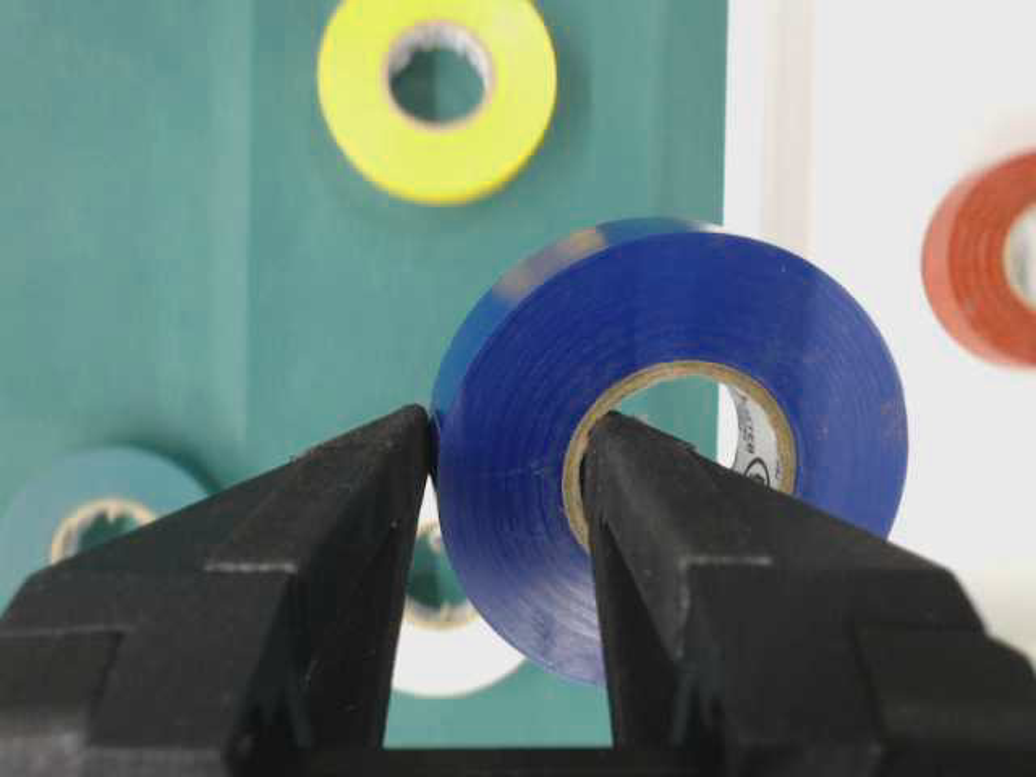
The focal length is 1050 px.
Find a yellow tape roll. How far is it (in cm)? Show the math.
Pixel: (433, 162)
Endpoints: (321, 101), (554, 101)
Span in pixels = 554 - 321 = 233 px
Physical span ≈ 7.2 cm
Distance from the camera = focal length × physical span / span in pixels = 1050 × 7.2 / 233 = 32.4 cm
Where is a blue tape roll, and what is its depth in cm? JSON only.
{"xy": [127, 473], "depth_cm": 32.3}
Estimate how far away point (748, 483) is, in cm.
11.5
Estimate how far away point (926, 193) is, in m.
0.353
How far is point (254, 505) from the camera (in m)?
0.109
